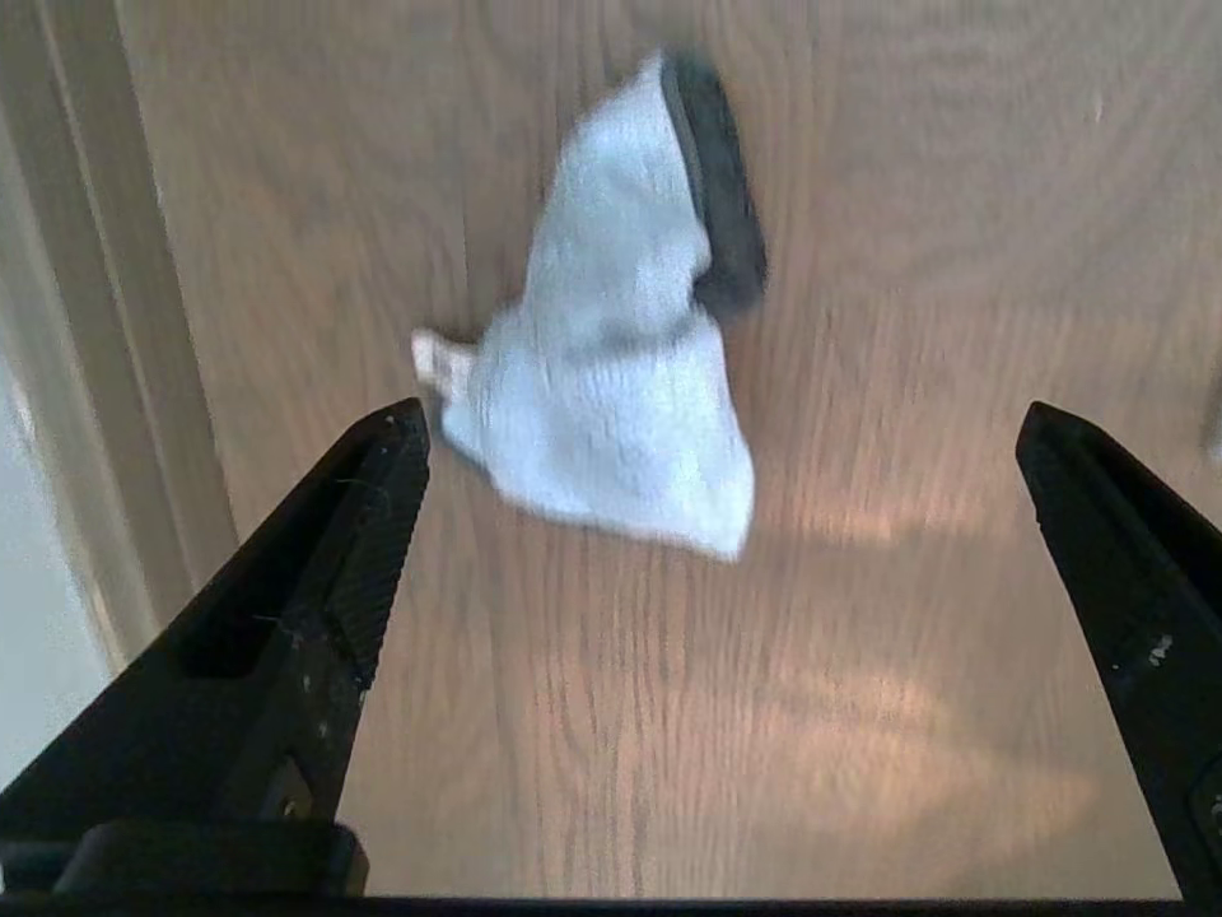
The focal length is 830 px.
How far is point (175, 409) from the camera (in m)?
0.323
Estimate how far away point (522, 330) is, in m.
0.271
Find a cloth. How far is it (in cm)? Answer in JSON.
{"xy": [611, 381], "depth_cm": 22.3}
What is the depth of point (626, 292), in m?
0.234
